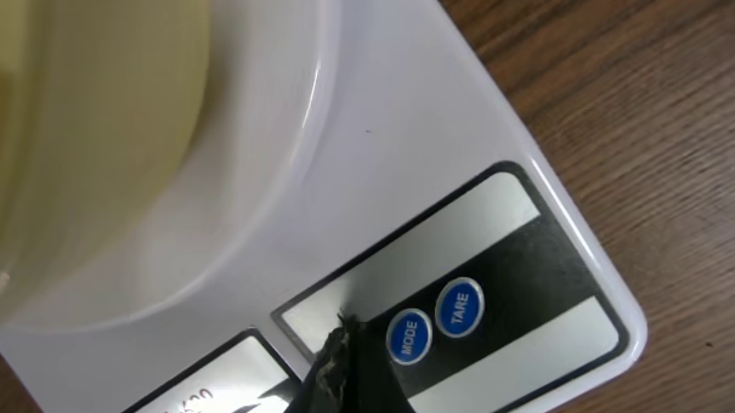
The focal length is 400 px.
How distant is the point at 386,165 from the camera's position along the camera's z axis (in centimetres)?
8.8

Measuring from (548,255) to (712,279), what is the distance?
0.052m

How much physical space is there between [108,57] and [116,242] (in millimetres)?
39

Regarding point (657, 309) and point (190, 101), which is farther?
point (657, 309)

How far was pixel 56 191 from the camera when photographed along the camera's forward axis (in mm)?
79

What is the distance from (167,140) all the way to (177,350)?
0.057m

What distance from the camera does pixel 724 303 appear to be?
0.340ft

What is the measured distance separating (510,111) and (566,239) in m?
0.031

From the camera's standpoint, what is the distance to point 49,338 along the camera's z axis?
0.354ft

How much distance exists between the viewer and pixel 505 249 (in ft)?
0.294

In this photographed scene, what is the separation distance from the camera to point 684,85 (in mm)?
99

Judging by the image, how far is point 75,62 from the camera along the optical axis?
0.248ft

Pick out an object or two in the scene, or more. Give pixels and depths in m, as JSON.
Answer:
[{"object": "white scale", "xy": [505, 186], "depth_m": 0.087}, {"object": "blue TARE button", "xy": [459, 307], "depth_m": 0.093}, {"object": "blue MODE button", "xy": [408, 337], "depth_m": 0.096}]

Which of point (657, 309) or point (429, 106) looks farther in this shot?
point (657, 309)

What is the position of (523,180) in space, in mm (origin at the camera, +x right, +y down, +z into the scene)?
(34, -6, 86)

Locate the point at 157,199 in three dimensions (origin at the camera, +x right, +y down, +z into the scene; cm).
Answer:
(-4.6, -0.1, 8.5)

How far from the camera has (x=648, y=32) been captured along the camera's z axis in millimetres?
98
